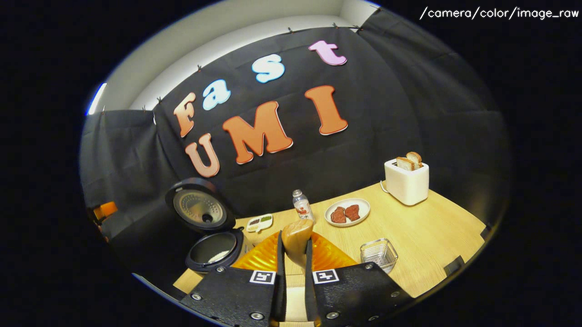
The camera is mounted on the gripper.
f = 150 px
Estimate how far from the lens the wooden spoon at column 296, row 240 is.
approx. 4.4 inches

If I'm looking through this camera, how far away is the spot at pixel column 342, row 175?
approx. 31.6 inches

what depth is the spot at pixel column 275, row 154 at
approx. 31.6 inches

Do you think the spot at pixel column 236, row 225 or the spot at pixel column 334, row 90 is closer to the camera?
the spot at pixel column 334, row 90

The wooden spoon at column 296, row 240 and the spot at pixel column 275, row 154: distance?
approx. 28.2 inches

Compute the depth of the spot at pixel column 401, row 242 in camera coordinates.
approx. 10.9 inches

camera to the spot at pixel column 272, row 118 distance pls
approx. 29.4 inches

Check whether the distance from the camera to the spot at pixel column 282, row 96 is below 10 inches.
no

